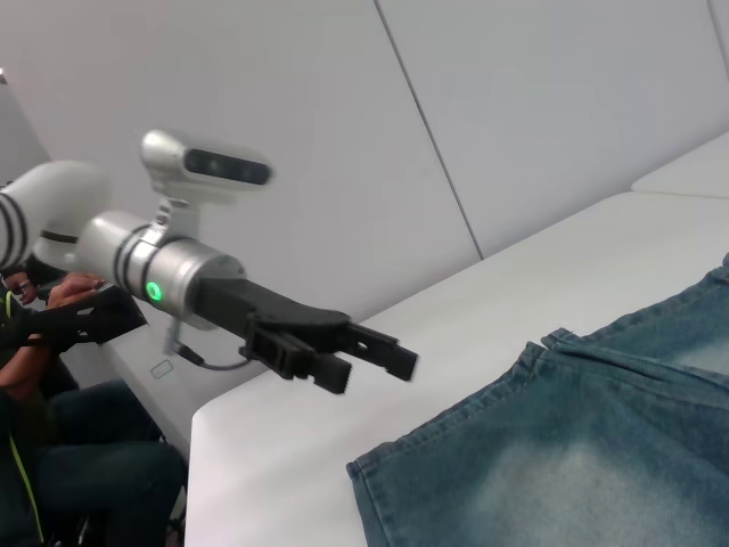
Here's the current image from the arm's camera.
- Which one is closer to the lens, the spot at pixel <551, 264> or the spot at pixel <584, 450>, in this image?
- The spot at pixel <584, 450>
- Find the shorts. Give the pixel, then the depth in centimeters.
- <594, 455>, 40 centimeters
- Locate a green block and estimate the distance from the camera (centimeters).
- I can't answer that: there isn't a green block in the photo.
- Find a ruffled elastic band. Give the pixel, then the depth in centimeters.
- I don't see the ruffled elastic band anywhere in the frame.
